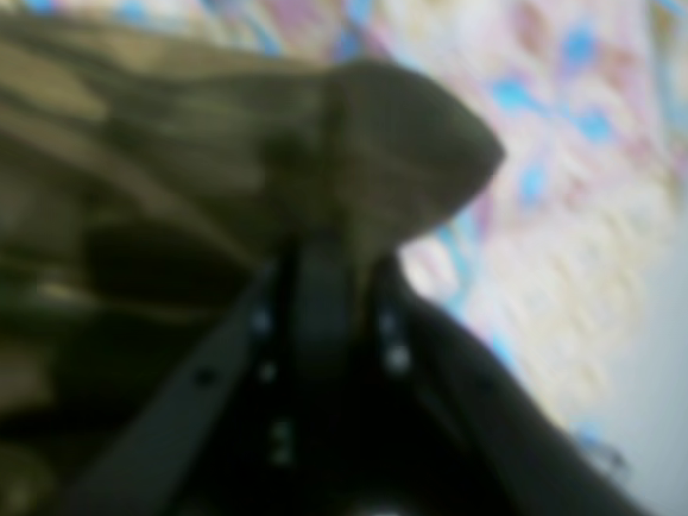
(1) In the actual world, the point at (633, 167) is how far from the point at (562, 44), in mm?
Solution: 63 mm
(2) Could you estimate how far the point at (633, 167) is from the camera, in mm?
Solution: 263 mm
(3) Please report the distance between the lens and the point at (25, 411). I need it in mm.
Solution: 153 mm
